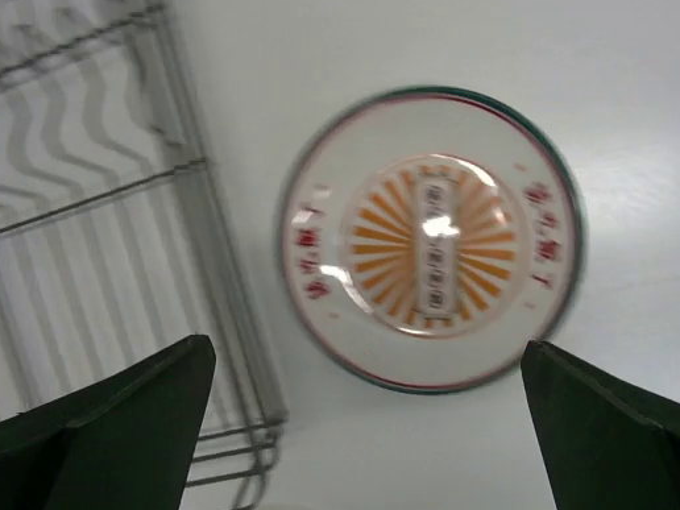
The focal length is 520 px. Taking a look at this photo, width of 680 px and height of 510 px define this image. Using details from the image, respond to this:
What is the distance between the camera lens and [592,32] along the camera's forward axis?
0.33 meters

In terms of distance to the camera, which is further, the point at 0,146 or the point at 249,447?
the point at 0,146

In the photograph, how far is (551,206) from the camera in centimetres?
33.4

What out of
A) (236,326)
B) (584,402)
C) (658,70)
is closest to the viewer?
(584,402)

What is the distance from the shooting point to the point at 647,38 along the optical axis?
1.040ft

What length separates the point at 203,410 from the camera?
0.14 metres

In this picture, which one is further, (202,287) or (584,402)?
(202,287)

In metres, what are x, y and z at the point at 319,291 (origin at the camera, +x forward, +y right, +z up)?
(0.377, -0.014, -0.027)

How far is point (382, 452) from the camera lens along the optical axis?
37.2cm

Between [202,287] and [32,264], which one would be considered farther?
[32,264]

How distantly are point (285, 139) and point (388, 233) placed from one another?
0.10 metres

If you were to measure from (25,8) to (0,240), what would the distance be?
0.610 feet

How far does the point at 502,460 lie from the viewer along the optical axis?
0.35 metres

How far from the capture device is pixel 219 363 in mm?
400

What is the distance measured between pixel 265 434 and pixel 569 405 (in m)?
0.32

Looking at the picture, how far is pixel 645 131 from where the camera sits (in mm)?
319

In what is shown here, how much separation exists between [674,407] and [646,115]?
291mm

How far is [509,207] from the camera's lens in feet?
1.12

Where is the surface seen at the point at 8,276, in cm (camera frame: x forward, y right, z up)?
(44.8, -27.7, -1.8)

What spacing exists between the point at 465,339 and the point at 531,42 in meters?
0.20

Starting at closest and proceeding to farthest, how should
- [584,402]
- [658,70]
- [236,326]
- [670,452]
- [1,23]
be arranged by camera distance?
[670,452] < [584,402] < [658,70] < [236,326] < [1,23]

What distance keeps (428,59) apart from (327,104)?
76 millimetres

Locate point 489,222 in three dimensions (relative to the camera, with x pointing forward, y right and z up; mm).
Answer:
(345, 101, 22)
